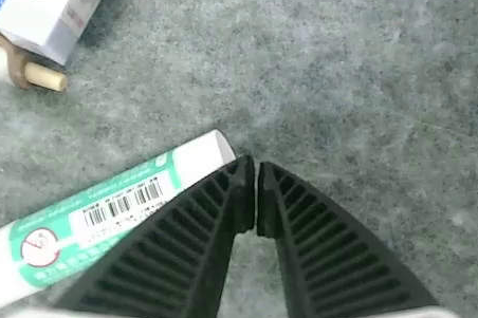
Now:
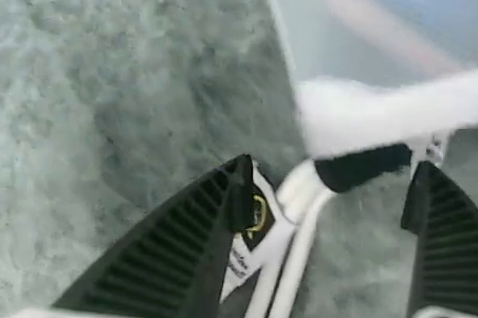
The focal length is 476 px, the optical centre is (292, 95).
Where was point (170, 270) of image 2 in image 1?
on the gripper
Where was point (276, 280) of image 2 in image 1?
out of view
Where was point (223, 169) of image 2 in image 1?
on the gripper
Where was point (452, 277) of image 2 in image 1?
on the gripper
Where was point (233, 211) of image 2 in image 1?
on the gripper
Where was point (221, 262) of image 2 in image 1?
on the gripper
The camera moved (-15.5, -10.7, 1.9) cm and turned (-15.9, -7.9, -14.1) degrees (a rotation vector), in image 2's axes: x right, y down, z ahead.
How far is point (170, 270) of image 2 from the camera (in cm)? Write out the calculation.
Same point in image 1: it moves with the camera, so can't triangulate
Depth ≈ 8.9 cm
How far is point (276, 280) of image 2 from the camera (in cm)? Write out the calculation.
Same point in image 1: out of view, so can't triangulate
Depth ≈ 15.0 cm
